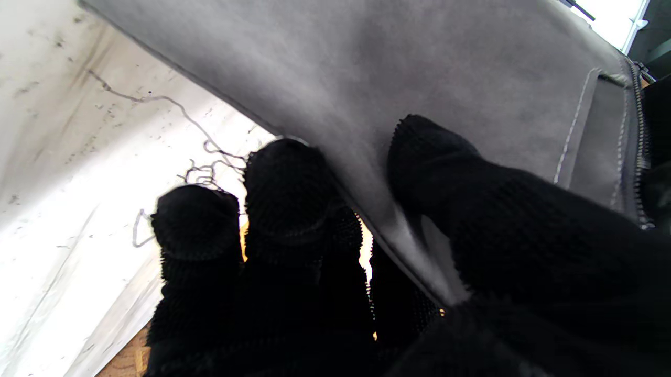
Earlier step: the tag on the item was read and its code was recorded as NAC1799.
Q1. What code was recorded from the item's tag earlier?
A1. NAC1799

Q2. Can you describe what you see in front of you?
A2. Dark, fabric-covered fingers are holding a grey, leather-like item with stitching and a zip on its right side. Behind it is a white surface with grey streaks and some loose thread lying on it. A bit of wood-coloured surface shows near the bottom.

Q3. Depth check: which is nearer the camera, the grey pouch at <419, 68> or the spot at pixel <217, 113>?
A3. the grey pouch at <419, 68>

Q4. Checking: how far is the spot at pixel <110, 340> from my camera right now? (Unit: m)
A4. 0.376 m

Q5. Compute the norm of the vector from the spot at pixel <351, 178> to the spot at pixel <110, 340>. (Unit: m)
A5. 0.464 m

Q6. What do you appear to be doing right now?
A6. I seem to be gripping and handling a grey, leather-like item.

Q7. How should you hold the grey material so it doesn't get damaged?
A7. Grip it gently but firmly, without snagging the zip.

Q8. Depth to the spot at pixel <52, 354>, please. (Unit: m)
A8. 0.264 m

